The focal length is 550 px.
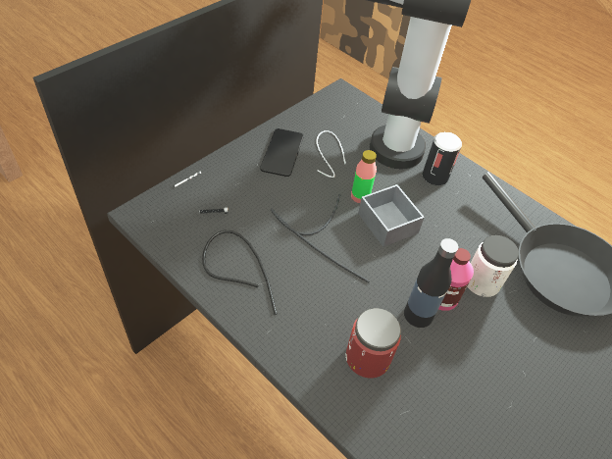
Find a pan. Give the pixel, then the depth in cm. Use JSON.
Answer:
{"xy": [565, 264], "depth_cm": 123.2}

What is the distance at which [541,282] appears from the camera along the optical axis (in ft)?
3.920

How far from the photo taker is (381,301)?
1.139m

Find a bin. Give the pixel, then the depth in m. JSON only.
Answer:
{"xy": [390, 214], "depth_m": 1.290}

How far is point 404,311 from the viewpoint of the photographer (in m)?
1.121

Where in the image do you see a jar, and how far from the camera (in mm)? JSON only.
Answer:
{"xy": [492, 265], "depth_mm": 1087}

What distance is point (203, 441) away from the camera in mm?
1746

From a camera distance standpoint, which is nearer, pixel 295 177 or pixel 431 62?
pixel 431 62

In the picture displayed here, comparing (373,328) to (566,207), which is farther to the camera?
(566,207)

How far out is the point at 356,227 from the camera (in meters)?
1.262

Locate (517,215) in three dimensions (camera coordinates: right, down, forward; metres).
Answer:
(0.479, -0.032, 1.256)

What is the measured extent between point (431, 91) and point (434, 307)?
496 millimetres

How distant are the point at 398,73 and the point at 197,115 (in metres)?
0.525

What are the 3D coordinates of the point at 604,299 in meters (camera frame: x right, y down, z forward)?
(0.636, 0.149, 1.179)

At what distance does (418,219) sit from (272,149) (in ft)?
1.365

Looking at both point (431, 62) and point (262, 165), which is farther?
point (262, 165)

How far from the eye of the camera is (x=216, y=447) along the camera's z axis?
1738mm

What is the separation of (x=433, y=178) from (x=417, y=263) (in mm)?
249

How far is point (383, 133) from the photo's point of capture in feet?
4.661

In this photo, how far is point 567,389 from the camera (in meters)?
1.045
